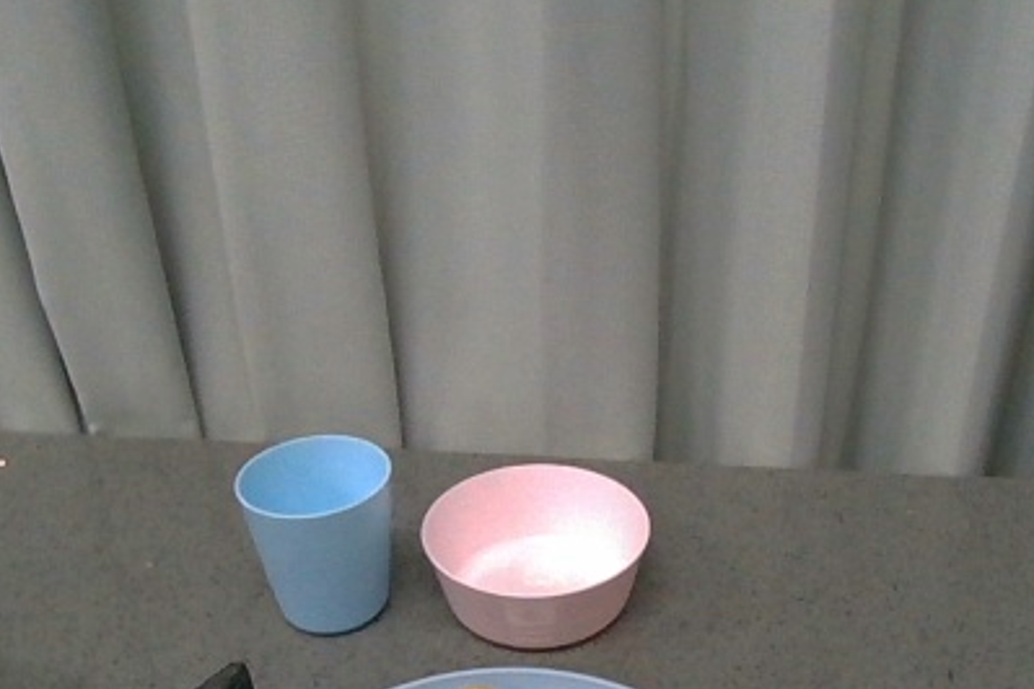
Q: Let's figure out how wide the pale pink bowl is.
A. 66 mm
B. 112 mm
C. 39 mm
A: B.
